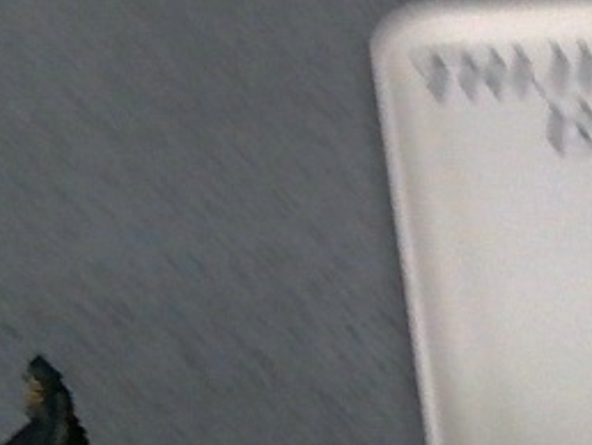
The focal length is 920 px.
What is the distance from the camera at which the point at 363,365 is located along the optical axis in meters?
0.30

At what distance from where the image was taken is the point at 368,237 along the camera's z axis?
1.144ft

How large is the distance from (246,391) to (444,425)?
6.5 cm

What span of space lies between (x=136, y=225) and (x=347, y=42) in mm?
153

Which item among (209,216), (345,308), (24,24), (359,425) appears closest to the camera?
(359,425)

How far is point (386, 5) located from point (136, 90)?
0.447 feet

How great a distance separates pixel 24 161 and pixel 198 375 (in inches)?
5.80

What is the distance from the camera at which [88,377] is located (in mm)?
312

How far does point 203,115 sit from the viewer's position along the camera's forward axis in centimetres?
41.5

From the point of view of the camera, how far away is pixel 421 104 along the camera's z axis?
403 mm

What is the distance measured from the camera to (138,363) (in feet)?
1.03

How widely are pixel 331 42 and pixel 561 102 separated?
118 mm

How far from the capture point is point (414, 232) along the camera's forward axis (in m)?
0.35

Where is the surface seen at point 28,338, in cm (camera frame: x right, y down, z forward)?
(-9.4, 4.1, 32.7)

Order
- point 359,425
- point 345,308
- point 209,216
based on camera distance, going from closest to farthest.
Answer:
point 359,425, point 345,308, point 209,216

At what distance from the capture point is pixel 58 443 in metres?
0.09

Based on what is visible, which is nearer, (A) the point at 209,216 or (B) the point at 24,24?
(A) the point at 209,216

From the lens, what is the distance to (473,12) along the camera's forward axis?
1.444 feet

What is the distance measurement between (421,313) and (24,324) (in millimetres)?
142

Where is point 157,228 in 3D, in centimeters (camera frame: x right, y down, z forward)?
(-5.4, 0.2, 36.3)

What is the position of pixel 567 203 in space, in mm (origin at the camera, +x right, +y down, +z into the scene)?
(106, -7, 354)
